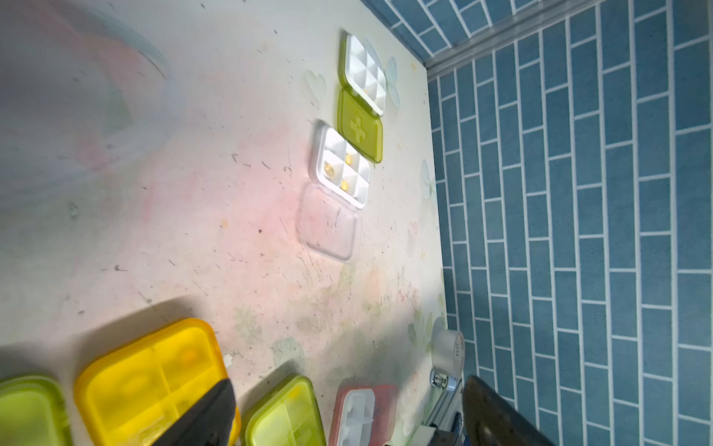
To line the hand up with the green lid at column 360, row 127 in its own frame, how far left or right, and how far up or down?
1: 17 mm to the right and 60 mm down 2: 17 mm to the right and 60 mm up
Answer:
2
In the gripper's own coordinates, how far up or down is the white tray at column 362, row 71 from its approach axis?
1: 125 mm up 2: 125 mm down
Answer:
1
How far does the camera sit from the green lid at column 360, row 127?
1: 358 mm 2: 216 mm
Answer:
1
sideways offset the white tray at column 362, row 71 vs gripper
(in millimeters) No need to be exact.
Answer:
20 mm to the right
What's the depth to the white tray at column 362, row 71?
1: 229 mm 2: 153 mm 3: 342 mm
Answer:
3
